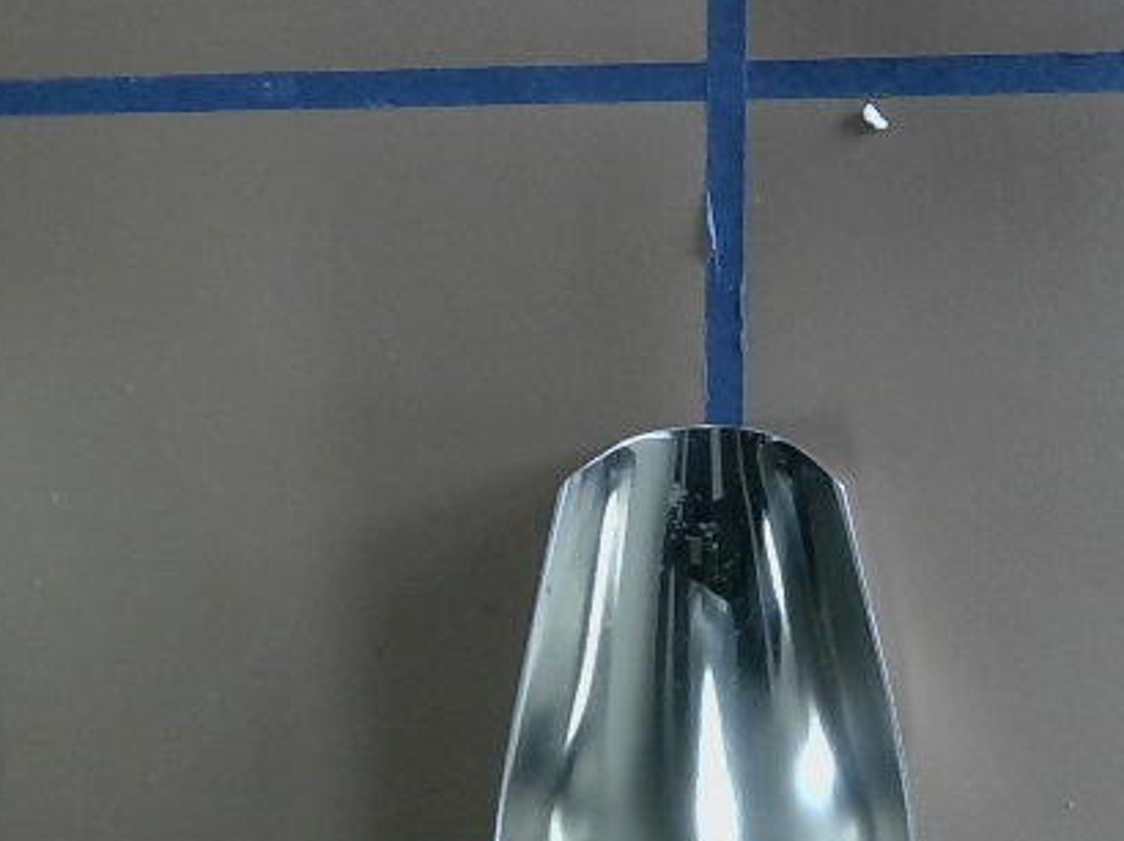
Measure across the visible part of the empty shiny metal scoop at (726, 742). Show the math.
Actual size ≈ 9.4 cm
Opposite edges: (511, 742), (897, 742)
Size in pixels = 897 - 511 = 386 px
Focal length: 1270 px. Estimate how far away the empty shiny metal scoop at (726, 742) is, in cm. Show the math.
Distance = focal length × actual size / size in pixels = 1270 × 9.4 / 386 = 30.9 cm
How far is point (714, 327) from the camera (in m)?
0.330
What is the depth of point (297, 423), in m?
0.343
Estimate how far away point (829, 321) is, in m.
0.327
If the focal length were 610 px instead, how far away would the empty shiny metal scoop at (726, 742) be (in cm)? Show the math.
Distance = focal length × actual size / size in pixels = 610 × 9.4 / 386 = 14.9 cm
